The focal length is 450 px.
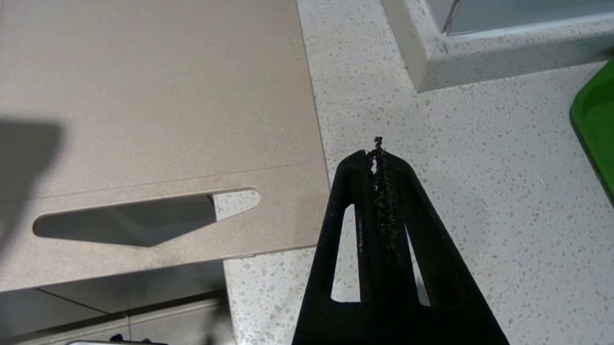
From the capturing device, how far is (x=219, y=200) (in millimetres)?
307

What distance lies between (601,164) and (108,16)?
39.2cm

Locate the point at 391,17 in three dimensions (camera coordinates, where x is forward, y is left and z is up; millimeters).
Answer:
(350, -66, 122)

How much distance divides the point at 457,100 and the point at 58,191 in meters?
0.292

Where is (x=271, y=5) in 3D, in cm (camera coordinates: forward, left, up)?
(36.8, 2.9, 13.5)

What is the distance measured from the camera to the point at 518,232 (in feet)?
0.960

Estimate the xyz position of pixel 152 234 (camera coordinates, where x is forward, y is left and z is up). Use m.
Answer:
(0.305, 0.104, -0.042)

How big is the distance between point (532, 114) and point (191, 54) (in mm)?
265

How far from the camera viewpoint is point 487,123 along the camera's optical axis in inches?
12.87

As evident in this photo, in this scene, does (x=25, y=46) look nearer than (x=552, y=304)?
No

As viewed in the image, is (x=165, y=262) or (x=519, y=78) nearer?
(x=165, y=262)

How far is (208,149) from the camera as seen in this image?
1.049ft

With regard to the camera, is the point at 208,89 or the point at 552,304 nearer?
the point at 552,304

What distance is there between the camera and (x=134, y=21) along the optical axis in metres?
0.364

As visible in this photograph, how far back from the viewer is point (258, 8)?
36.7cm

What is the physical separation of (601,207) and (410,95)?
156 mm

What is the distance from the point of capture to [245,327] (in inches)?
10.75

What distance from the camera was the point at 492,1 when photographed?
11.60 inches

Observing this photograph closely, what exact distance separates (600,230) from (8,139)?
421mm

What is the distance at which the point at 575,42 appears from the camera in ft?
1.095

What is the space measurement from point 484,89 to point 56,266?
0.327 meters
